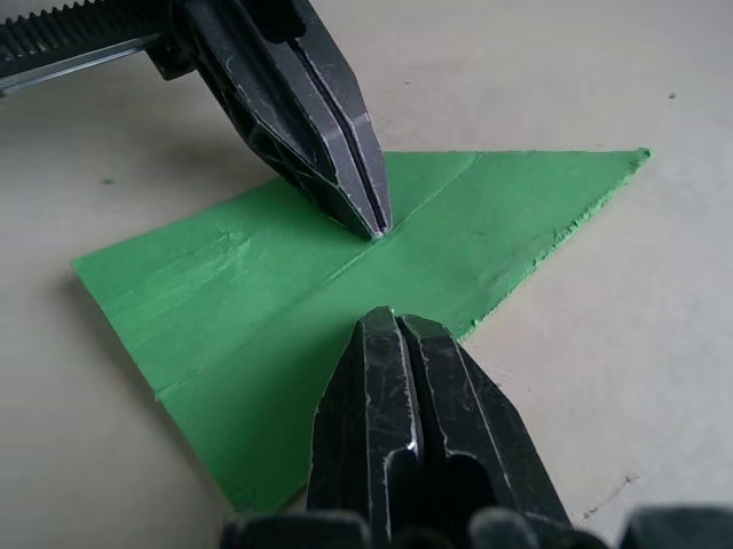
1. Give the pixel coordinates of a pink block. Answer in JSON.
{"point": null}
